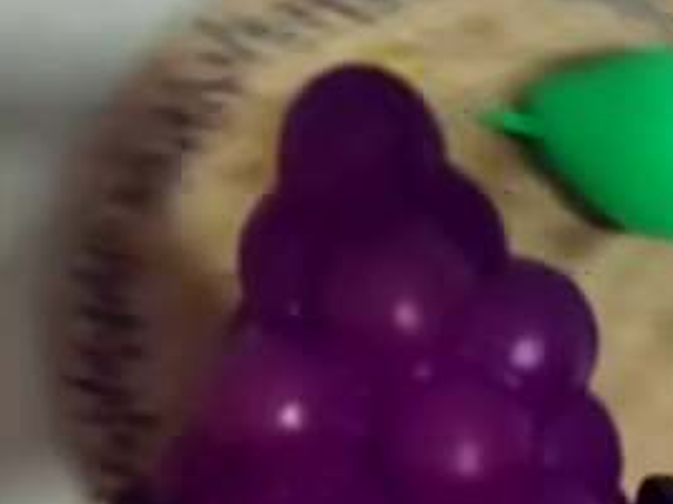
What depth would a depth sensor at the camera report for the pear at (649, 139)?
roughly 32.9 centimeters
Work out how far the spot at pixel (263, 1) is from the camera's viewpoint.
roughly 36.2 centimeters
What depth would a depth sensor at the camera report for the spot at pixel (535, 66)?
roughly 37.1 centimeters
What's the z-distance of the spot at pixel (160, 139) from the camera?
roughly 35.7 centimeters
